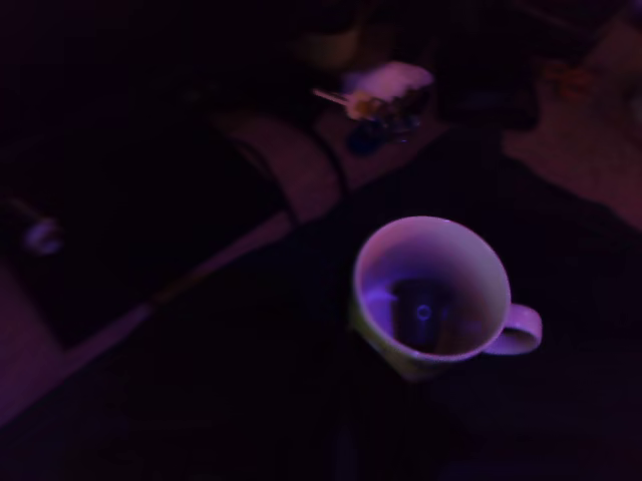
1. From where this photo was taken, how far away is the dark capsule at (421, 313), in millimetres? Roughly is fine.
275
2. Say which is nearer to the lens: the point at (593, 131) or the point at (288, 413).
point at (288, 413)
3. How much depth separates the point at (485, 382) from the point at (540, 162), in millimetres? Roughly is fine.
104
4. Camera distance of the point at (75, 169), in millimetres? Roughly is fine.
336
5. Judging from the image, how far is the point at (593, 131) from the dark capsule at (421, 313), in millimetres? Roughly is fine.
274
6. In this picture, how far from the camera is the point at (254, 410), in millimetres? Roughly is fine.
265
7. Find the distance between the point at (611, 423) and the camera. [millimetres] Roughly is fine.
281
